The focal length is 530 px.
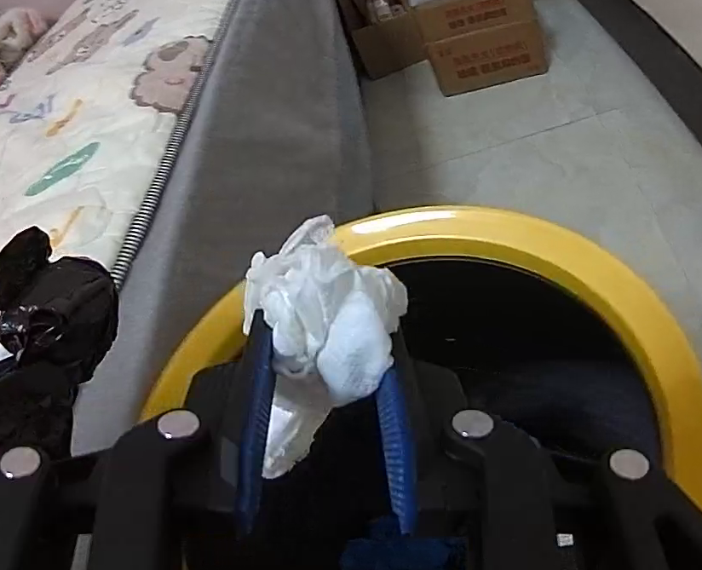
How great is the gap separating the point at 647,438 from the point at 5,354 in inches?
14.84

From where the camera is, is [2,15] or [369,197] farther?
[2,15]

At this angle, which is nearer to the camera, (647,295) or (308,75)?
(647,295)

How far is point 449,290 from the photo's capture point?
0.30 metres

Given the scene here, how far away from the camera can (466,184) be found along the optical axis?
1038 mm

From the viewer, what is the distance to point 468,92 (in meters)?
1.20

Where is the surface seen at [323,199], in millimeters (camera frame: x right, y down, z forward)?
(-31, -96, 587)

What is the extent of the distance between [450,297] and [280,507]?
0.18 meters

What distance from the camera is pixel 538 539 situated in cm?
6.1

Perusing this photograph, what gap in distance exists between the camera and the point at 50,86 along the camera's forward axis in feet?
2.49

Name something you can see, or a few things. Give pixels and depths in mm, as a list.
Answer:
- black bag (60, 303): 163 mm

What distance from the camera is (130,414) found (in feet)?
0.91

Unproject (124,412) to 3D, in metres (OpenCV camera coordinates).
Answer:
(-0.128, 0.078, 0.278)

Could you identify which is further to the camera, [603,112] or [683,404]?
[603,112]

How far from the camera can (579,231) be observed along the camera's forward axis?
868 millimetres

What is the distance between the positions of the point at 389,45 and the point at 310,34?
61.3 cm

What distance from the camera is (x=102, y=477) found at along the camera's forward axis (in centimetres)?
7.1

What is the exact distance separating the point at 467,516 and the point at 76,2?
74.58 inches
